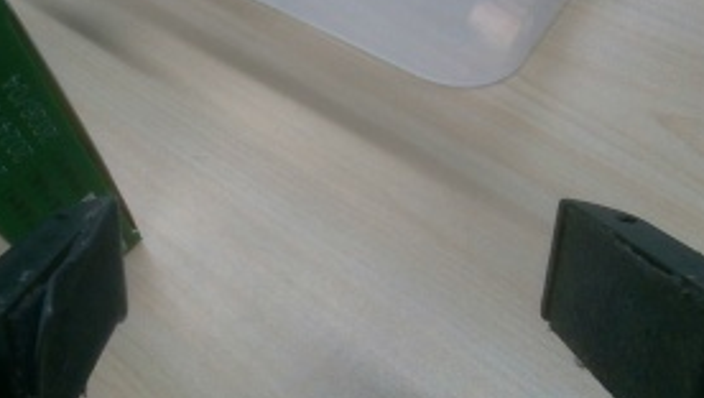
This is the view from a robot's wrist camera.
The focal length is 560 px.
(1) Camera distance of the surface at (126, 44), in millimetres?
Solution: 207
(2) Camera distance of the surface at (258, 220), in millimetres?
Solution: 169
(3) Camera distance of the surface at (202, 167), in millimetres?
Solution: 178
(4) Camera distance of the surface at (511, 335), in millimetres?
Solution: 157
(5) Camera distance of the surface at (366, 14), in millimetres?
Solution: 224
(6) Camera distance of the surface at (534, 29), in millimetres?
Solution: 226
